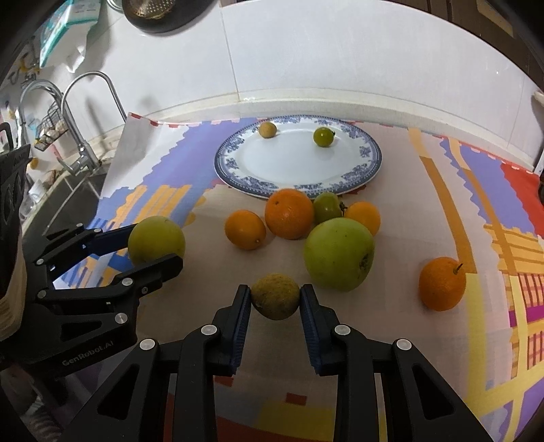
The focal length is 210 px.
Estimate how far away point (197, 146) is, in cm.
32.2
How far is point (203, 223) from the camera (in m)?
0.205
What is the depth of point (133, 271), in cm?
10.5
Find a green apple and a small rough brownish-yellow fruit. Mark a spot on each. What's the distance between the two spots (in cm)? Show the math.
Green apple: pixel (338, 255), depth ≈ 11.8 cm
Small rough brownish-yellow fruit: pixel (276, 296), depth ≈ 10.3 cm
Offset in the image plane ≈ 4.1 cm
Depth offset = 11.8 − 10.3 = 1.5 cm
Total distance = √(offset in the image plane² + depth offset²) = √(4.1² + 1.5²) = 4.4 cm
